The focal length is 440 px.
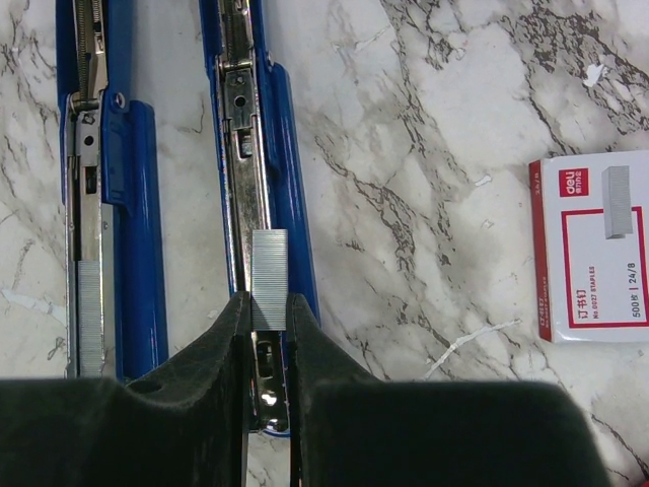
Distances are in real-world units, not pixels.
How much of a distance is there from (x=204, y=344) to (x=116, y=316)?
9.2 centimetres

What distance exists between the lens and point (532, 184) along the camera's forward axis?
0.574 ft

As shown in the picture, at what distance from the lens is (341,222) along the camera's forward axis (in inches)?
7.23

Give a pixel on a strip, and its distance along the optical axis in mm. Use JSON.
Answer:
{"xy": [88, 318], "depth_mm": 164}

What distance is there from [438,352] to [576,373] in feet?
0.17

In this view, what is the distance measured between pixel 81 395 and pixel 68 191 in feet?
0.52

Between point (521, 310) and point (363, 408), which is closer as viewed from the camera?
point (363, 408)

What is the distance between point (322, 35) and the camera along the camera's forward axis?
185 millimetres

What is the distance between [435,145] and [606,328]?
0.09m

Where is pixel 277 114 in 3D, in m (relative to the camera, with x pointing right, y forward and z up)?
(-0.018, 0.166, 0.049)

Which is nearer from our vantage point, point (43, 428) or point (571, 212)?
point (43, 428)

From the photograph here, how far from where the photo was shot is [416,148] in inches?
7.15

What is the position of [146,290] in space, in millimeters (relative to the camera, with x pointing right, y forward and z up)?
(-76, 181, -20)

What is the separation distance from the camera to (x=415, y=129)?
182 millimetres

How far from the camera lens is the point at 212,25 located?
166 millimetres

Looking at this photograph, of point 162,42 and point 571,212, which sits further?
point 162,42

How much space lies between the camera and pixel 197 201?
189 mm

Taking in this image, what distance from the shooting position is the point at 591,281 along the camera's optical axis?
0.544 ft
